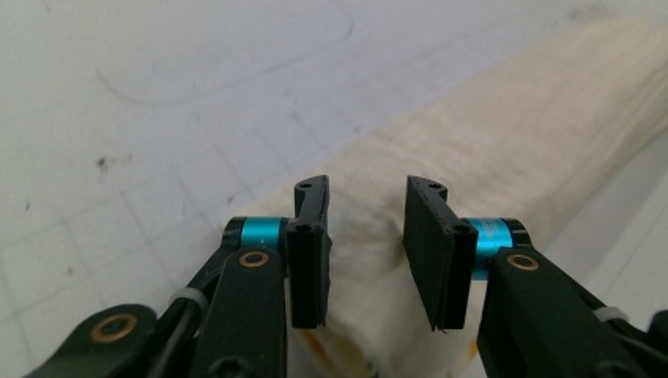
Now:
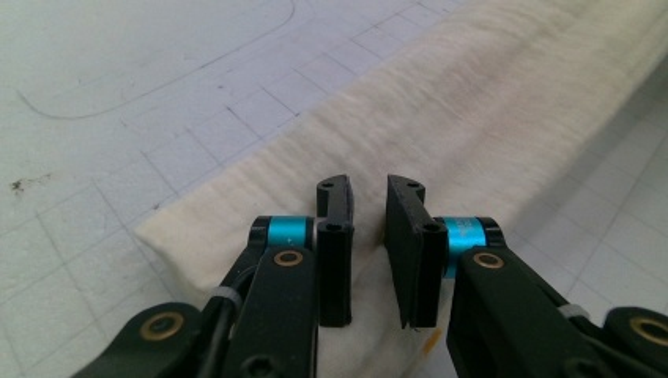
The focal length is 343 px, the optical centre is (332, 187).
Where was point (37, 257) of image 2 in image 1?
[123, 233]
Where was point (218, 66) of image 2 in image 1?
[283, 72]
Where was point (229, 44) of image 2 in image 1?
[293, 52]
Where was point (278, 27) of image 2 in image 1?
[338, 41]
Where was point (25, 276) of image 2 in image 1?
[114, 249]
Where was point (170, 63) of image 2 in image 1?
[239, 63]
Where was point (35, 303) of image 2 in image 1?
[124, 275]
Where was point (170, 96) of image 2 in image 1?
[240, 95]
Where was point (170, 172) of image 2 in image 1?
[242, 168]
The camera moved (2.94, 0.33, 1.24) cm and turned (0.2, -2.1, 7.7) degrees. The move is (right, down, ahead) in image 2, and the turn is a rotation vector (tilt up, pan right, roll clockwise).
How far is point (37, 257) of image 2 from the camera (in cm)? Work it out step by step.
Same point in image 1: (123, 233)
Lens distortion: small
Without the rotation = (123, 233) rotated by (-0.2, 2.1, -7.7) degrees = (148, 259)
Disparity in x = 148 - 37 = 111 px
Pixels from centre = 148 - 332 = -184 px
Depth = (focal length * move right - pixels from centre * move ahead) / disparity = (343 * 2.94 - (-184) * 1.24) / 111 = (1008.42 - (-228.16)) / 111 = 1236.58 / 111 = 11.1 cm
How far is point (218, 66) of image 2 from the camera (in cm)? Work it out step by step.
Same point in image 1: (283, 72)
Lens distortion: small
Without the rotation = (283, 72) rotated by (-0.2, 2.1, -7.7) degrees = (281, 81)
Disparity in x = 281 - 218 = 63 px
Pixels from centre = 281 - 332 = -51 px
Depth = (focal length * move right - pixels from centre * move ahead) / disparity = (343 * 2.94 - (-51) * 1.24) / 63 = (1008.42 - (-63.24)) / 63 = 1071.66 / 63 = 17.0 cm
